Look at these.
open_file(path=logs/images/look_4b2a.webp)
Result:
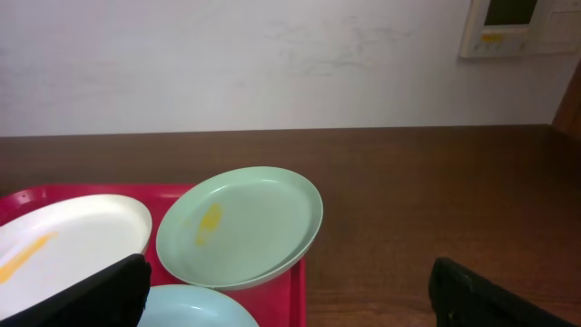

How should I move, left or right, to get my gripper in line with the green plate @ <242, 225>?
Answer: Left
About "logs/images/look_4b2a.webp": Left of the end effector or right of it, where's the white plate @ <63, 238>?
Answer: Left
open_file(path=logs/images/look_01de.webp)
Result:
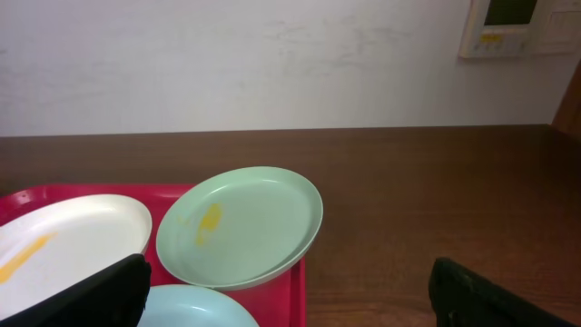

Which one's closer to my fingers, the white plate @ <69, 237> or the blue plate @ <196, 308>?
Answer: The blue plate
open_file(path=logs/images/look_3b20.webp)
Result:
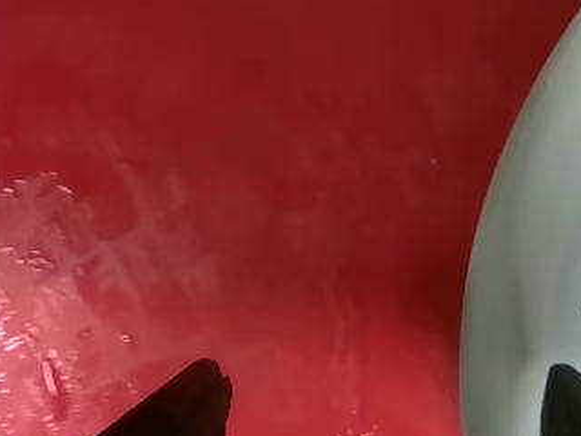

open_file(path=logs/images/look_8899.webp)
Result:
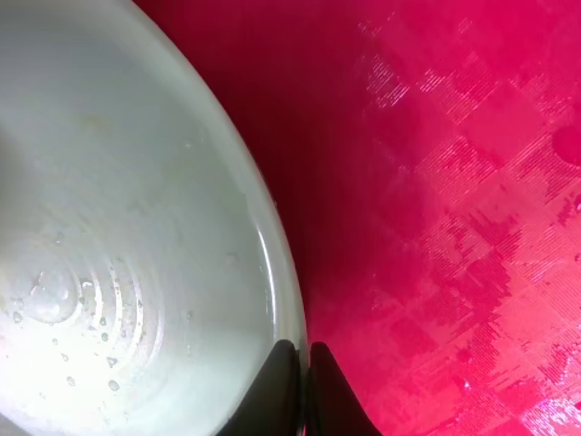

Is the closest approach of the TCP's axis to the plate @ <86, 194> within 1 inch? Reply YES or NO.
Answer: NO
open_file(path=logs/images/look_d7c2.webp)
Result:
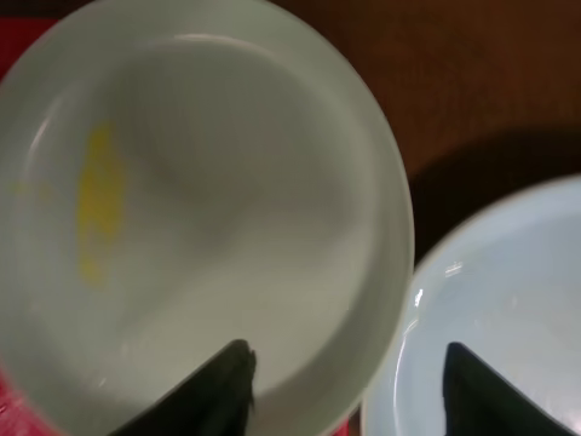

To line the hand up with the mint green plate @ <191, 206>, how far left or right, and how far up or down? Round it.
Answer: 3 inches left / 0 inches up
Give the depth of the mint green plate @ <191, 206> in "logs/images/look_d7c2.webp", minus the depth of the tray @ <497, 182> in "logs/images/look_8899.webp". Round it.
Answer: 3 inches
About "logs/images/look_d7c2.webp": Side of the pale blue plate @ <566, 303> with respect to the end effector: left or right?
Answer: Right
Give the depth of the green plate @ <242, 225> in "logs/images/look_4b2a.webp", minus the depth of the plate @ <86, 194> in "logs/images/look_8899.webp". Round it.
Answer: 9 inches
